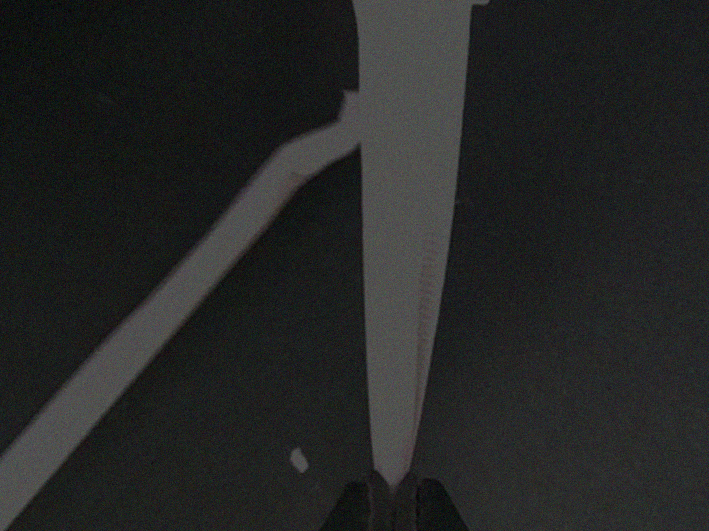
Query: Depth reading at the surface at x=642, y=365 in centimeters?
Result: ~13.3 centimetres
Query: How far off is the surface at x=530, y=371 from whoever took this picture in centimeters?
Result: ~13.5 centimetres
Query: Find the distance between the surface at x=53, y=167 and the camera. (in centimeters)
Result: ~14.1 centimetres
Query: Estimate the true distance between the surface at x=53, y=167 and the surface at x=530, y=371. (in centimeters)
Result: ~9.8 centimetres
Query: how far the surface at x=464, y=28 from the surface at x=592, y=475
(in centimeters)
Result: ~8.5 centimetres
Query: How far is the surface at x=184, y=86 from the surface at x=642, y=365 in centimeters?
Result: ~9.9 centimetres
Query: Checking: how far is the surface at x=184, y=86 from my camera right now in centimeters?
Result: ~13.7 centimetres
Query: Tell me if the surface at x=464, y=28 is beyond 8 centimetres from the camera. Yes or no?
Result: Yes
